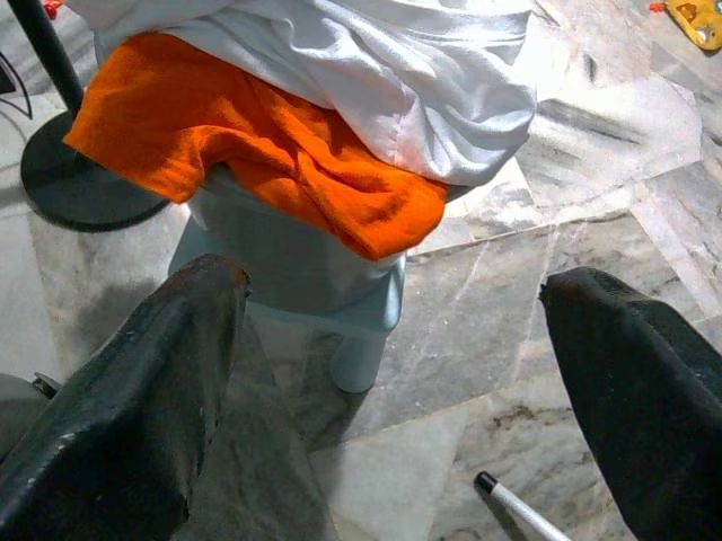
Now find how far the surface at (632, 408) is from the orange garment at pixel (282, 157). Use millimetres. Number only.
227
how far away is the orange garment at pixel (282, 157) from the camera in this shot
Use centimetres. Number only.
26.1
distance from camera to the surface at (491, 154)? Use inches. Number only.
11.3
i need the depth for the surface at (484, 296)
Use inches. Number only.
36.2
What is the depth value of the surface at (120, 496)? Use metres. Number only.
0.058
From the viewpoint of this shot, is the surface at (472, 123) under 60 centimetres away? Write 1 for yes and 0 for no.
1
